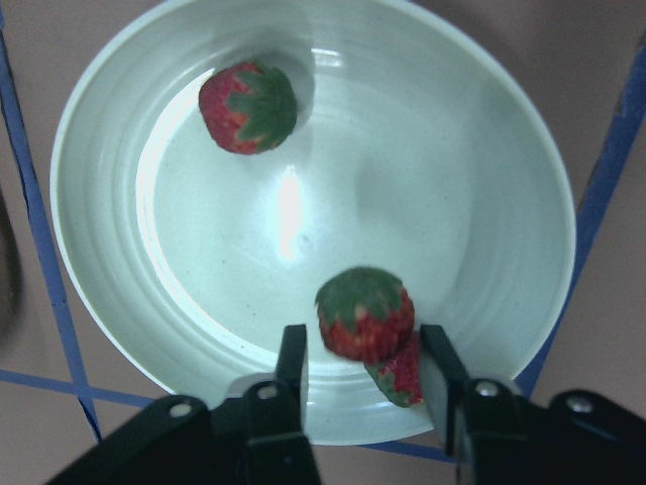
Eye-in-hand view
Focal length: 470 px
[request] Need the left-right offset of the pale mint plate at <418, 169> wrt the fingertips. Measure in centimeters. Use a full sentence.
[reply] The left/right displacement of the pale mint plate at <418, 169> relative to the tool tip is 2.0 centimeters to the right.
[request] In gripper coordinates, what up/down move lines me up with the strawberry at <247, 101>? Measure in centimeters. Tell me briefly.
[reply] It's 8.3 centimeters up in the gripper's frame.
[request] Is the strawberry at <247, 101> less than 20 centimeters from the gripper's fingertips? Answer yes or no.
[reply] Yes.
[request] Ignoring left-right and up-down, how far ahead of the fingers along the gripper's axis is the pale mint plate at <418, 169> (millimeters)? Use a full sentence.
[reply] The forward distance from the fingertips along the tool axis to the pale mint plate at <418, 169> is 31 millimeters.
